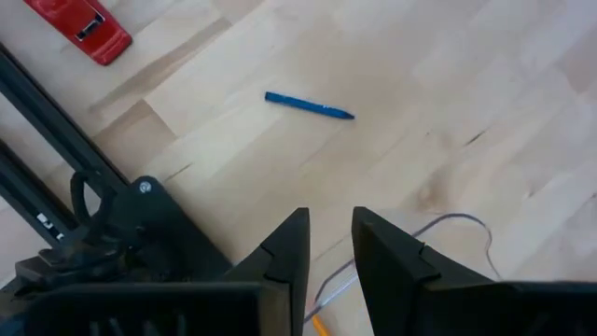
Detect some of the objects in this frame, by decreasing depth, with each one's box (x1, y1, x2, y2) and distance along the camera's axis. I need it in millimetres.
- blue crayon: [265, 91, 354, 119]; 294 mm
- red toy car: [24, 0, 132, 65]; 239 mm

